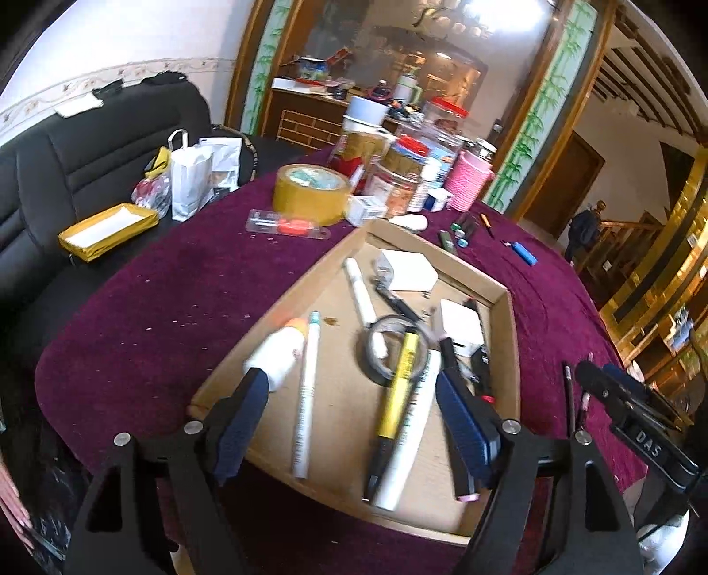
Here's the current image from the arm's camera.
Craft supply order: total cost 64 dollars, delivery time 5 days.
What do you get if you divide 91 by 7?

Dividing 91 by 7 gives 13.

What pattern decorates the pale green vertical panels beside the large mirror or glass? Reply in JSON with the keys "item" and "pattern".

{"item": "pale green panels", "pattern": "green leafy plant design"}

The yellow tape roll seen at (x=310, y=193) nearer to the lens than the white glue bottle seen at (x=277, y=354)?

No.

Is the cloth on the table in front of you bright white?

No, the cloth on the table is a dark purple.

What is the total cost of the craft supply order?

64 dollars

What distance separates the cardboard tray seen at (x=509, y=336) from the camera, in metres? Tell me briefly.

Approximately 0.254 m.

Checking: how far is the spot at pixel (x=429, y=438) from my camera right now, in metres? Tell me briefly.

I'd say 0.185 m.

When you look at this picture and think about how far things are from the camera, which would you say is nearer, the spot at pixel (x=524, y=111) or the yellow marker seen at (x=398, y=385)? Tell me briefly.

the yellow marker seen at (x=398, y=385)

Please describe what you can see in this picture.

A robot gripper reaches over a shallow box of markers, tape and other small items on a cloth-covered table, with jars and containers behind it and a black sofa to the left.

